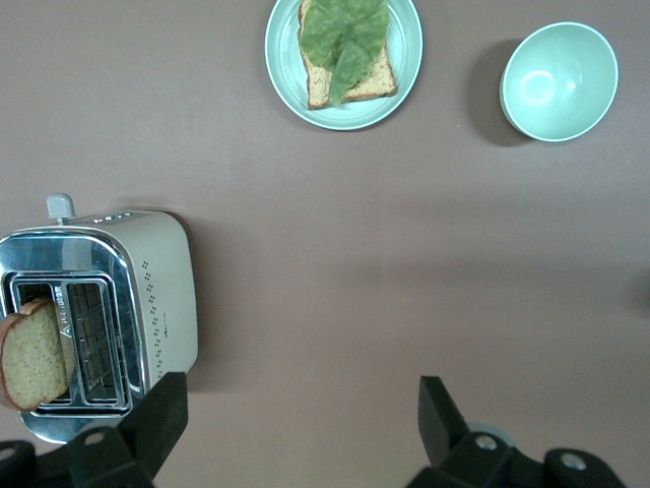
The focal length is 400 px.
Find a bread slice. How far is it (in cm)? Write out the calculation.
Location: (33, 363)
Opposite edges: (34, 300), (34, 409)
Size in pixels = 409 - 300 = 109 px
True size ≈ 11.2 cm
Depth = focal length · true size / size in pixels = 400 · 11.2 / 109 = 41.1 cm
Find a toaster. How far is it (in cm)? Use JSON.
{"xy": [114, 269], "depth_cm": 39.8}
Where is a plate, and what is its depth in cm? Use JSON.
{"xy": [287, 73], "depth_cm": 51.2}
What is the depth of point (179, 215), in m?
0.565
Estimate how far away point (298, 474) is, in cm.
65.0
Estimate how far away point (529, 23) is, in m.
0.503
